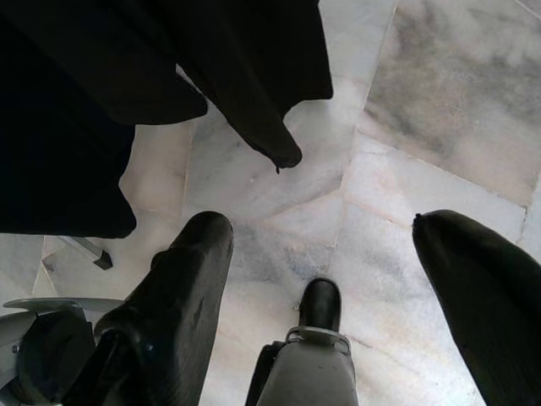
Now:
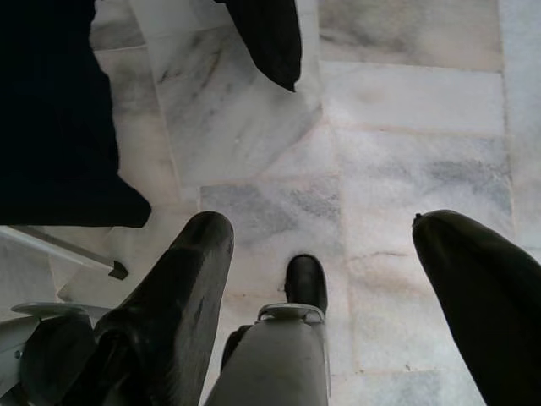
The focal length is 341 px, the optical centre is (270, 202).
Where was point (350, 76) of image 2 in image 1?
[379, 158]
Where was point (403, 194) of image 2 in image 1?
[389, 289]
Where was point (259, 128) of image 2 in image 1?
[276, 175]
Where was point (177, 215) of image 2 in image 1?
[173, 228]
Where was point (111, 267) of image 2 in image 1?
[97, 256]
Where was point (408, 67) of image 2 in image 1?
[438, 169]
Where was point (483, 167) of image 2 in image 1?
hidden
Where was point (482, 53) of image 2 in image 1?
[514, 182]
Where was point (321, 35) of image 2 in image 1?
[366, 109]
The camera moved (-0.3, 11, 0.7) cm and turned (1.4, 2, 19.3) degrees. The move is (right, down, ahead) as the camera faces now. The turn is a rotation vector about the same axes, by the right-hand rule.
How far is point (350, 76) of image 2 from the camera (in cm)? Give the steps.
Same point in image 1: (379, 158)
Lens distortion: small
Corrected for the turn = (379, 158) rotated by (-1.4, -2, -19.3) degrees = (347, 136)
Shift in y = 136 − 76 = 60 px
Pixels from centre = 136 − 202 = -66 px
Depth = (focal length × move down − pixels from centre × move ahead) ÷ shift = (341 × 11 − (-66) × 0.7) ÷ 60 = (3751 − (-46.2)) ÷ 60 = 3797.2 ÷ 60 = 63.3 cm
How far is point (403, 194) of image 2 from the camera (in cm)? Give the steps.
Same point in image 1: (389, 289)
Lens distortion: small
Corrected for the turn = (389, 289) rotated by (-1.4, -2, -19.3) degrees = (400, 255)
Shift in y = 255 − 194 = 61 px
Pixels from centre = 255 − 202 = 53 px
Depth = (focal length × move down − pixels from centre × move ahead) ÷ shift = (341 × 11 − 53 × 0.7) ÷ 61 = (3751 − 37.1) ÷ 61 = 3713.9 ÷ 61 = 60.9 cm
